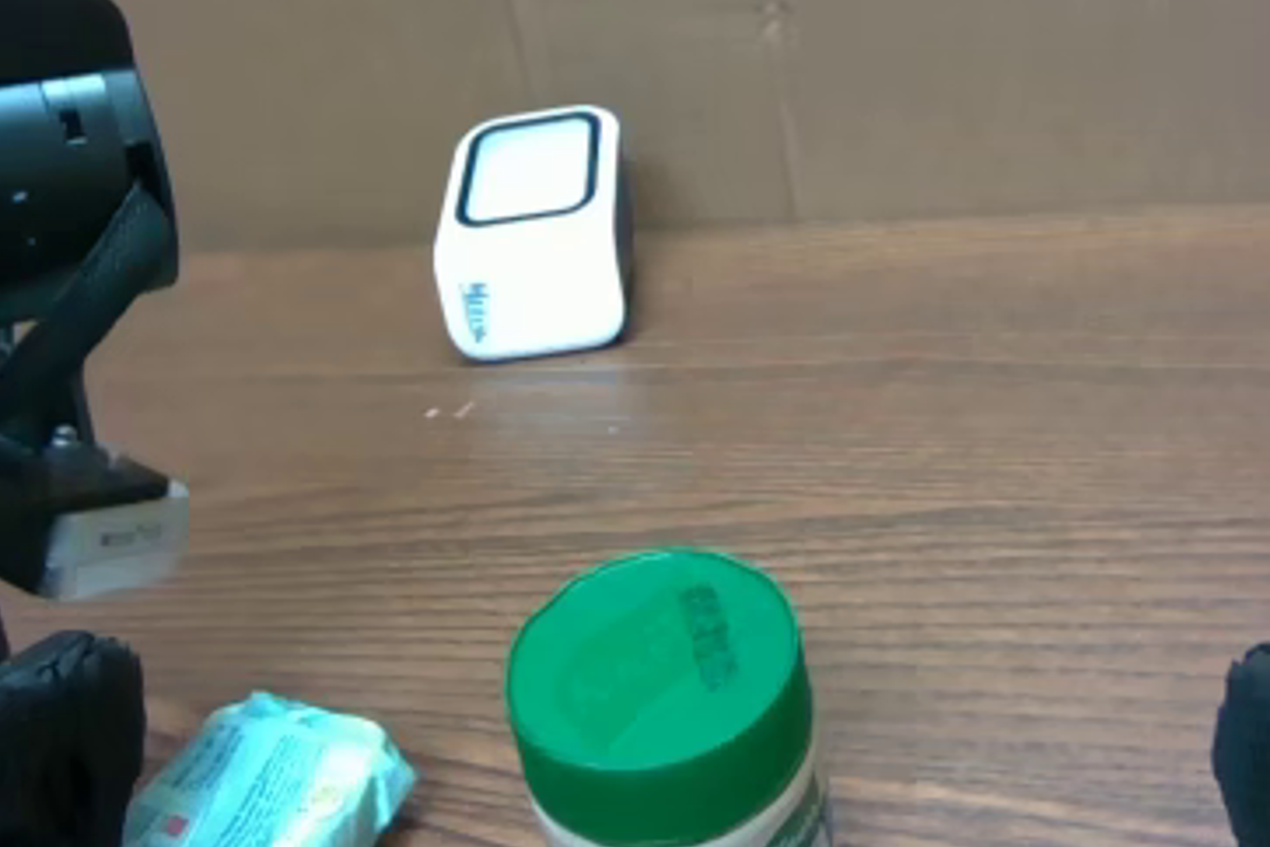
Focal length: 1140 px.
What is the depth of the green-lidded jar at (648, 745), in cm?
23.7
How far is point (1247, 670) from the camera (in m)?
0.092
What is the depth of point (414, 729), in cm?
35.0
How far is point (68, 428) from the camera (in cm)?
28.9
